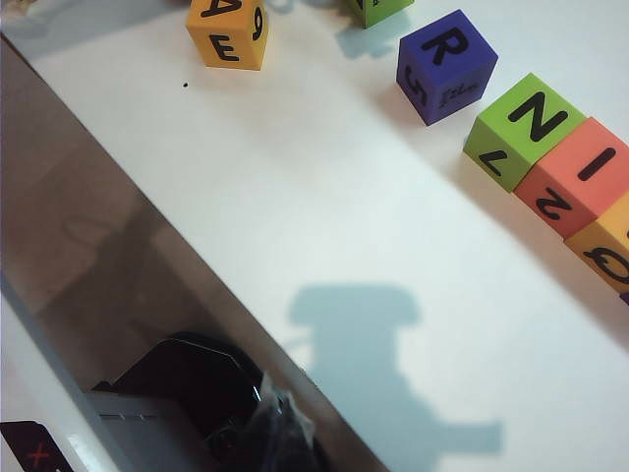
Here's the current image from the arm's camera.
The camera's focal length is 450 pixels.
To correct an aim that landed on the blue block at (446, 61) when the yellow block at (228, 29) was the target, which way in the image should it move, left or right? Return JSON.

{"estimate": "left"}

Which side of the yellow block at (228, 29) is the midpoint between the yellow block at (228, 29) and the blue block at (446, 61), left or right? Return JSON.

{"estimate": "right"}

